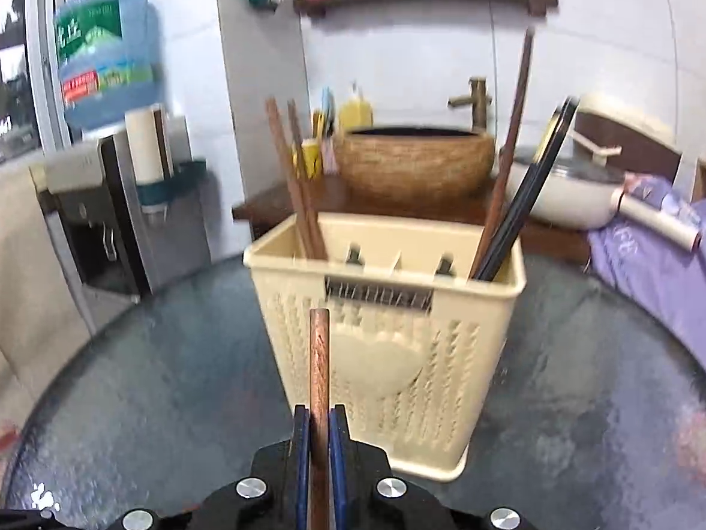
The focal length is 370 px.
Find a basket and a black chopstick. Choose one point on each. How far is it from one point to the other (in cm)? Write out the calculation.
Basket: at (418, 340), depth: about 17.6 cm
Black chopstick: at (538, 172), depth: about 16.8 cm
Difference in the image plane: about 11.8 cm
Depth difference = 17.6 - 16.8 = 0.8 cm
Straight-line distance = sqrt(difference in the image plane^2 + depth difference^2) = sqrt(11.8^2 + 0.8^2) = 11.8 cm
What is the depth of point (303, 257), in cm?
23.9
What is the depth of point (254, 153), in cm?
89.2
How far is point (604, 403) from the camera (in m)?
0.259
